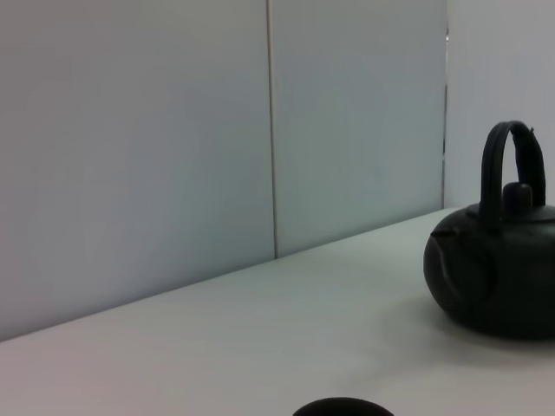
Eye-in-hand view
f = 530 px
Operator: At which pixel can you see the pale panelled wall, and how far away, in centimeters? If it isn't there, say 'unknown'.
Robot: (173,130), 50.4cm
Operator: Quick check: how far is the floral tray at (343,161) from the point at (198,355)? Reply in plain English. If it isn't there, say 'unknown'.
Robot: unknown
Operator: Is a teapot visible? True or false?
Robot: true
